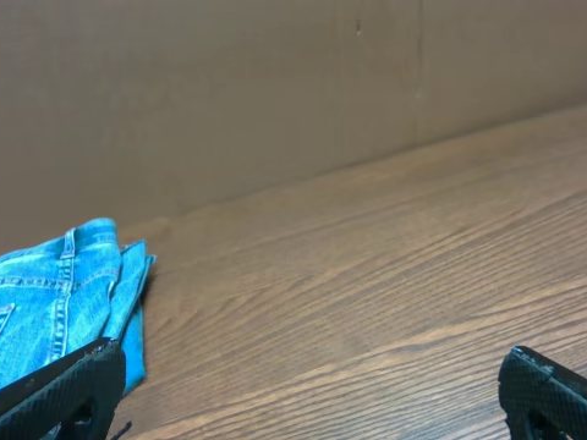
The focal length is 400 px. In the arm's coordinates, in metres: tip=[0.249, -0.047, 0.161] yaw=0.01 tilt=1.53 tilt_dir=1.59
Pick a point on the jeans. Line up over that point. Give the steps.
Jeans: pixel (9, 312)
Spot straight below the gripper: below the image
Gap right in the image ≈ -0.290 m
Gap up in the image ≈ 0.195 m
Image right, in the arm's axes = (cos(yaw), sin(yaw)) = (cos(0.01), sin(0.01)) = (1.000, 0.010)
Image up, in the arm's axes = (-sin(yaw), cos(yaw)) = (-0.010, 1.000)
Move = gap right × image right + gap up × image up = -0.290 × (1.000, 0.010) + 0.195 × (-0.010, 1.000) = (-0.292, 0.192) m
Goal = tip + move = (0.249, -0.047) + (-0.292, 0.192) = (-0.043, 0.145) m
Distance to move = √((-0.292)² + 0.192²) = 0.349 m
Lined up before moving (within 0.02 m)? 0.349 ≥ 0.02, so no
